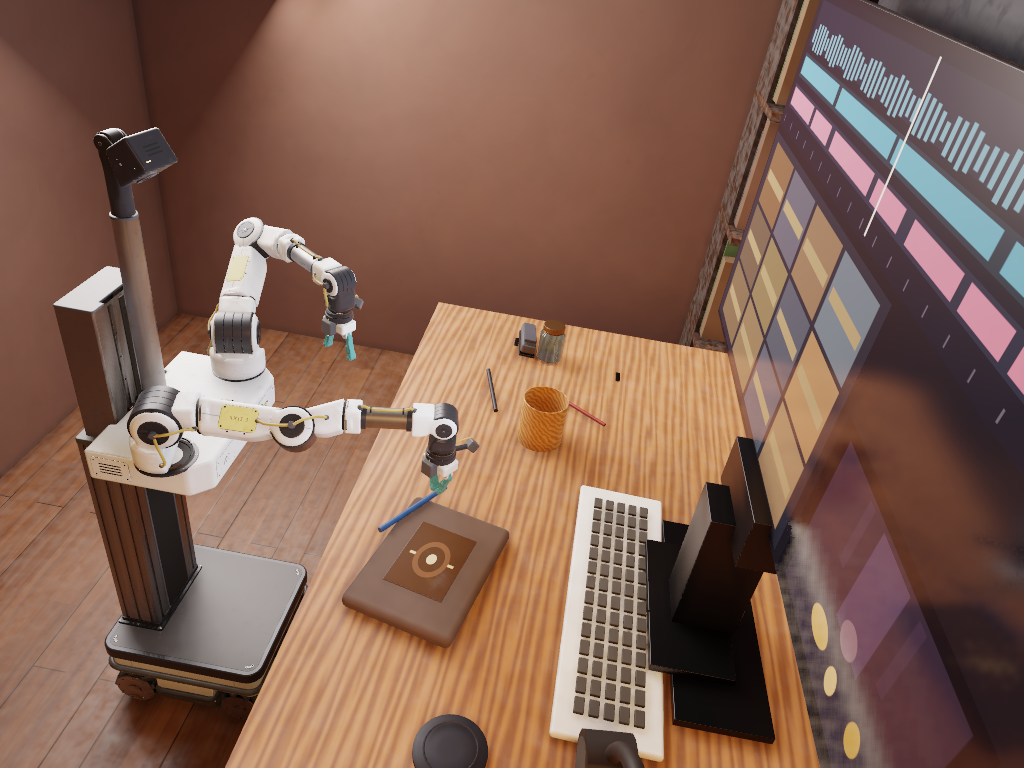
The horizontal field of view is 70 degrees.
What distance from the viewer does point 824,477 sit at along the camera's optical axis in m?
1.143

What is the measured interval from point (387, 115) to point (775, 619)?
2494 millimetres

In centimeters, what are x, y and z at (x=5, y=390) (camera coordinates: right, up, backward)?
(-186.1, -2.4, -269.0)

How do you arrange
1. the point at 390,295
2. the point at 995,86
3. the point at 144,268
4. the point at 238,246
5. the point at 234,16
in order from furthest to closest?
the point at 390,295
the point at 234,16
the point at 238,246
the point at 144,268
the point at 995,86

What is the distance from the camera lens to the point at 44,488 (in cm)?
272.9

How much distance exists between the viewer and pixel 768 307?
159.8cm

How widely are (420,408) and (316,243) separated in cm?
218.9

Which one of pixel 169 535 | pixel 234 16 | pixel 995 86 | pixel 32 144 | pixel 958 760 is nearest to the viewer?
pixel 958 760

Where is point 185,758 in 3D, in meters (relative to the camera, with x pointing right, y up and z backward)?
(-0.893, -1.024, -2.002)

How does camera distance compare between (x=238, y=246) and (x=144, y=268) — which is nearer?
(x=144, y=268)

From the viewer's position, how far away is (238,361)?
5.865 ft

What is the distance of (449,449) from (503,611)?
0.380m

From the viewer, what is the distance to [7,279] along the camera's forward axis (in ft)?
8.534

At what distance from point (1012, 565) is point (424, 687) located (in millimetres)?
1087

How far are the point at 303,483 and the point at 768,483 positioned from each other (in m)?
2.032

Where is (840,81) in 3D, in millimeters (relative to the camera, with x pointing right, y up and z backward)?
(627, 578, -1398)

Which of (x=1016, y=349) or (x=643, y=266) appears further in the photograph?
(x=643, y=266)

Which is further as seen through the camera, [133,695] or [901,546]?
[133,695]

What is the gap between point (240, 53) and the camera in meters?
3.066

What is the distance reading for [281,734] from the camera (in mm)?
1336

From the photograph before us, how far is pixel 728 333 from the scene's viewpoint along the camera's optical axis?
190.8 cm

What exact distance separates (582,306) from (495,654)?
2.222 metres

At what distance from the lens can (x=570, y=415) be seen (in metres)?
2.259
